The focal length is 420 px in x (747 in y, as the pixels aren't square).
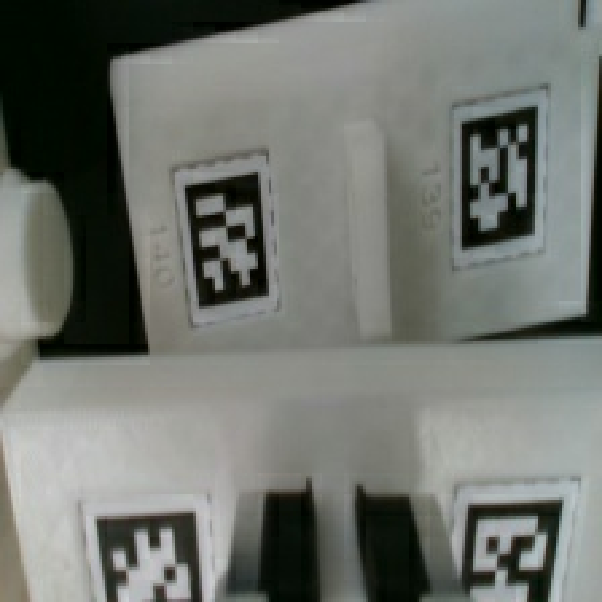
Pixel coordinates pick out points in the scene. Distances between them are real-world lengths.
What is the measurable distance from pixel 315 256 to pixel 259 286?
0.054 feet

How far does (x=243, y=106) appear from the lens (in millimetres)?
111

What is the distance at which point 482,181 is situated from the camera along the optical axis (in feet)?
0.378

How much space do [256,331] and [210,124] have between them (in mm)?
34

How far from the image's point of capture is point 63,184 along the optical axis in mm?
125

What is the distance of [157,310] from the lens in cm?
12.0

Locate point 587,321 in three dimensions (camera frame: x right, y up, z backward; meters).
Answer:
(0.083, -0.004, -0.126)

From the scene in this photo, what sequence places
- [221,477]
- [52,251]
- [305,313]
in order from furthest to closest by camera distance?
[305,313]
[52,251]
[221,477]

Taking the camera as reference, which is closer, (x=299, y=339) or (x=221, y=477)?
(x=221, y=477)

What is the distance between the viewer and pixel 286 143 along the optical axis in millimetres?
113

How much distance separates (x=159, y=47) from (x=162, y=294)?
3.9 cm

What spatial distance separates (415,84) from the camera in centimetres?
11.1

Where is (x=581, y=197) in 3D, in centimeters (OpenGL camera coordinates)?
(7.6, 1.5, -11.7)

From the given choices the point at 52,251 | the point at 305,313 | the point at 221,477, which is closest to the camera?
the point at 221,477

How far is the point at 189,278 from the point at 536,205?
0.096 metres

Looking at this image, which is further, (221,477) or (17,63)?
(17,63)

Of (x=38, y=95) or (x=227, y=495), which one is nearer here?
(x=227, y=495)

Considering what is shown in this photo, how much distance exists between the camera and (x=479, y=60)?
110mm

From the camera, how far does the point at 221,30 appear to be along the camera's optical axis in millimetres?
117

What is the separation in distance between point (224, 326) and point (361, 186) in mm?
47

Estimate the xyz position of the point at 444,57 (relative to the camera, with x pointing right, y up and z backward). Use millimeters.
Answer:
(36, 35, -110)

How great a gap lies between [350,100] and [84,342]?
0.092 meters

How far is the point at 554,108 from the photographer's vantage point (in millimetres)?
113
